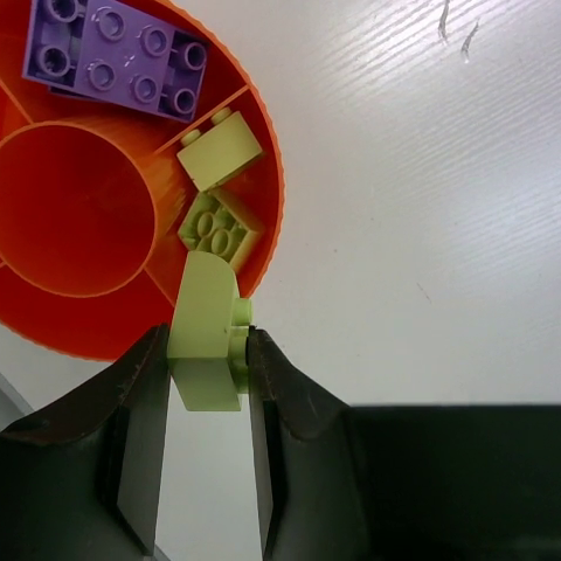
how far do the fingers have to go forward to get to the yellow-green lego at (214, 157)
[centimetres] Around 7.8 cm to go.
Give the lateral move that would center the gripper on the round orange bowl at (53, 199). [centimetres] Should be 6.9 cm to the left.
how far forward must the claw go to be level with the purple brick at (99, 49)
[centimetres] Still 7.4 cm.
How far should I advance the hand so its fingertips are level with the round orange bowl at (53, 199) in centimetres? About 7.2 cm.
Is the purple brick at (99, 49) sitting left or right of the fingertips? Left for the purple brick at (99, 49).
Sideways distance, fingertips to the yellow-green lego at (214, 157) in centimetres? Just about 0.1 cm to the right.
